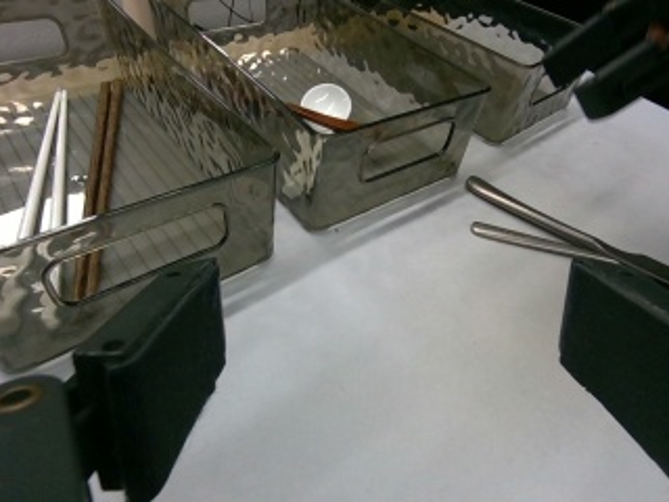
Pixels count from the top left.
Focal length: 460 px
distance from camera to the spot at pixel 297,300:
26.8 centimeters.
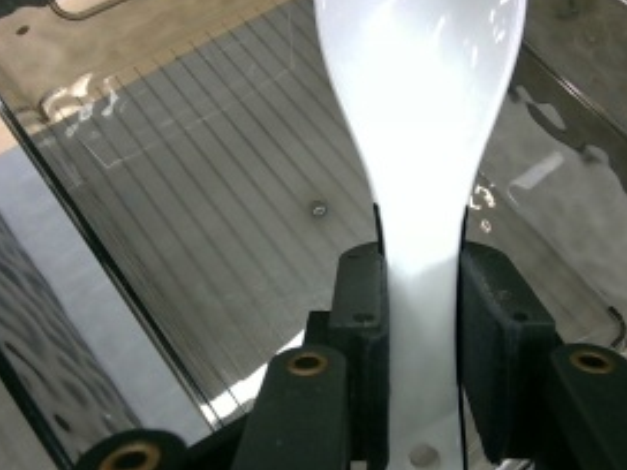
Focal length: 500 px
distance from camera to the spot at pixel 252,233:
22.4 centimeters.
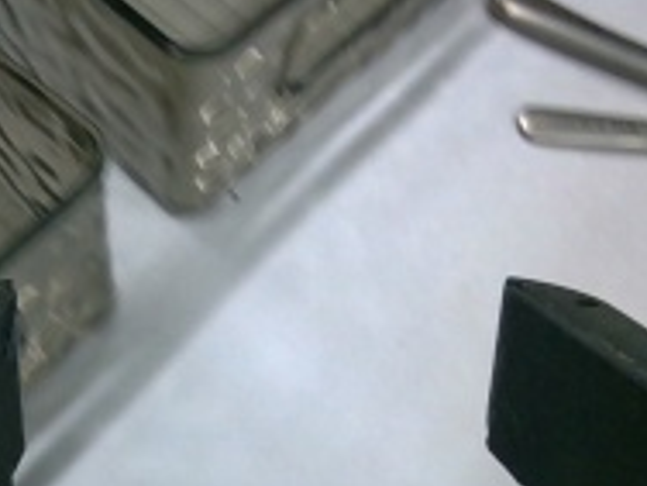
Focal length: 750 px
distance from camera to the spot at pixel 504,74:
27.4 centimeters.
